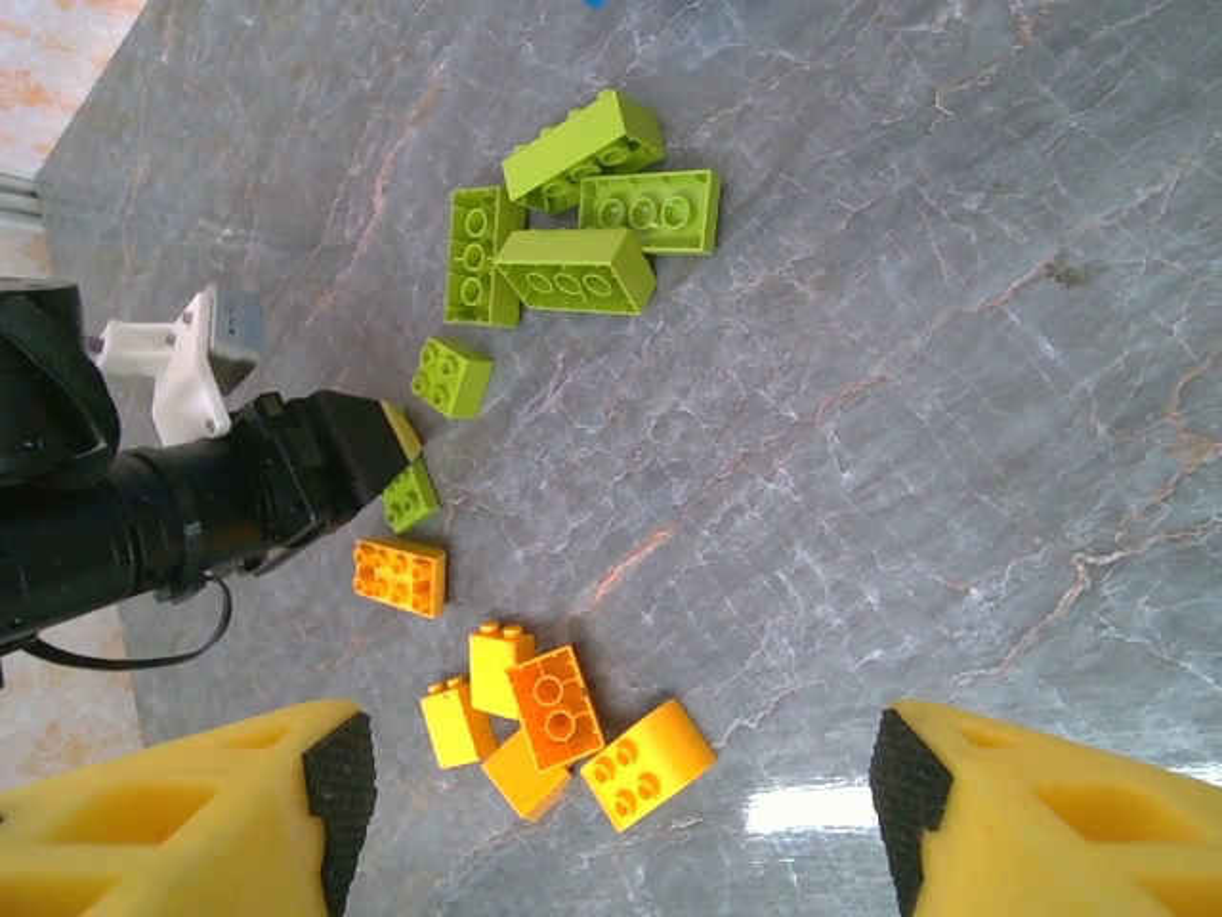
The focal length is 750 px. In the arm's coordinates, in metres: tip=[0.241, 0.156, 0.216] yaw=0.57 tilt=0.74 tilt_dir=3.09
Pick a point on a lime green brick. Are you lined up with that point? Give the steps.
Lime green brick: at (613, 134)
Going straight down, the gripper lands at: (971, 533)
Gap right in the image ≈ -0.126 m
Gap up in the image ≈ 0.152 m
Image right, in the arm's axes = (cos(yaw), sin(yaw)) = (cos(0.57), sin(0.57)) = (0.842, 0.540)
Image up, in the arm's axes = (-sin(yaw), cos(yaw)) = (-0.540, 0.842)
Move = gap right * image right + gap up * image up = -0.126 * (0.842, 0.540) + 0.152 * (-0.540, 0.842) = (-0.188, 0.060) m
New position = tip + move = (0.241, 0.156) + (-0.188, 0.060) = (0.053, 0.216) m
Distance to move = sqrt((-0.188)^2 + 0.060^2) = 0.197 m
Lined up (within 0.02 m)? 0.197 >= 0.02, so no
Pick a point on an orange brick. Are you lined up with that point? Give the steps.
Orange brick: at (562, 726)
Going straight down, the gripper lands at: (971, 533)
Gap right in the image ≈ -0.165 m
Gap up in the image ≈ -0.101 m
Image right, in the arm's axes = (cos(yaw), sin(yaw)) = (cos(0.57), sin(0.57)) = (0.842, 0.540)
Image up, in the arm's axes = (-sin(yaw), cos(yaw)) = (-0.540, 0.842)
Move = gap right * image right + gap up * image up = -0.165 * (0.842, 0.540) + (-0.101) * (-0.540, 0.842) = (-0.084, -0.174) m
New position = tip + move = (0.241, 0.156) + (-0.084, -0.174) = (0.157, -0.018) m
Distance to move = sqrt((-0.084)^2 + (-0.174)^2) = 0.193 m
Lined up (within 0.02 m)? 0.193 >= 0.02, so no
